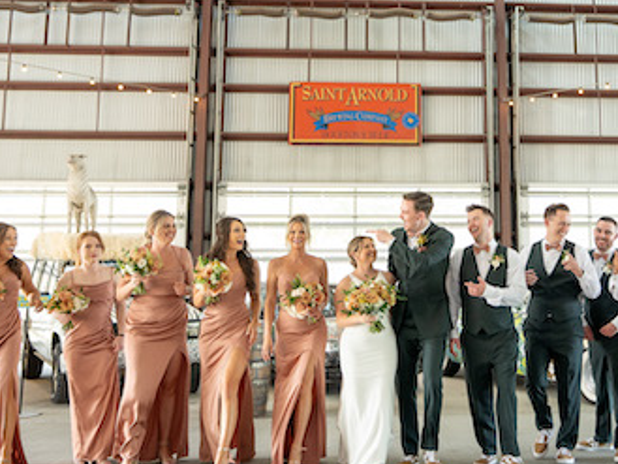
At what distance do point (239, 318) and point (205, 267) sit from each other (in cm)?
42

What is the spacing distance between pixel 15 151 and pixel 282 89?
216 inches

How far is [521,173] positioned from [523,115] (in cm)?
128

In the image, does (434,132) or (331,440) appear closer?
(331,440)

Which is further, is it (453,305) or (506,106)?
(506,106)

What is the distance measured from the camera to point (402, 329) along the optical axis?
4843 millimetres

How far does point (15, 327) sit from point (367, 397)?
8.01ft

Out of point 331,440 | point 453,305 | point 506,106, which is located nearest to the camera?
point 453,305

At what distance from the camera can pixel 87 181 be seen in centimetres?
1420

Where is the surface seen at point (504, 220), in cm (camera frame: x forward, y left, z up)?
(1445, -397, 22)

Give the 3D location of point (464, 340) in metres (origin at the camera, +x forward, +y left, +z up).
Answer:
(4.84, -1.04, -0.72)

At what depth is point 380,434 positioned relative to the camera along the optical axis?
4.77 meters

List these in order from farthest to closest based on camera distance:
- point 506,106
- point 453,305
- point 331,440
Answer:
point 506,106 > point 331,440 > point 453,305

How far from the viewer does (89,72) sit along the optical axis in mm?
15659

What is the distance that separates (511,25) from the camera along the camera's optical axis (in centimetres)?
1506

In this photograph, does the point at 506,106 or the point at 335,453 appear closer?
the point at 335,453

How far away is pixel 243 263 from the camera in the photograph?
16.7 feet

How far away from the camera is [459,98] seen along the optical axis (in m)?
15.0

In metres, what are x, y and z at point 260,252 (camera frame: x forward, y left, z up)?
(15.20, 0.95, -0.39)

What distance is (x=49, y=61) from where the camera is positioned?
15712mm

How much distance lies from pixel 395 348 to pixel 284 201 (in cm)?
1047

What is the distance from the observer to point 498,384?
4710 millimetres

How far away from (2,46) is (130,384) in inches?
508
